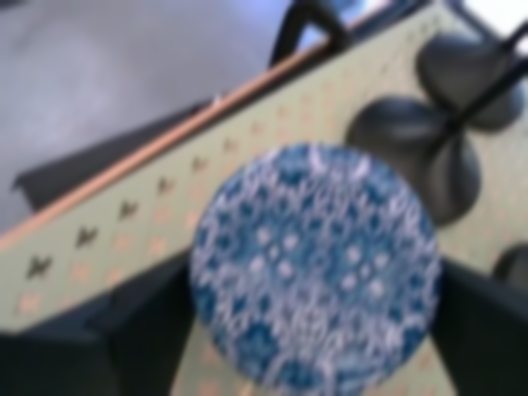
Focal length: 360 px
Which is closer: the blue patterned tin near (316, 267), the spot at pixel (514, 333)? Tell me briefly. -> the spot at pixel (514, 333)
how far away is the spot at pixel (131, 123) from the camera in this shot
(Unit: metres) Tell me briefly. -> The spot at pixel (131, 123) sits about 1.267 m away.
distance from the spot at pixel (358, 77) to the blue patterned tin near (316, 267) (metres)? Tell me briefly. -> Best guess: 0.138 m.
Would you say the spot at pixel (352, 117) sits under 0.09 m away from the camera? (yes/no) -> No.
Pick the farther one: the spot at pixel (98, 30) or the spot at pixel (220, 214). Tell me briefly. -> I think the spot at pixel (98, 30).
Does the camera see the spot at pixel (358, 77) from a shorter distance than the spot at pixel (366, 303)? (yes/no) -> No.
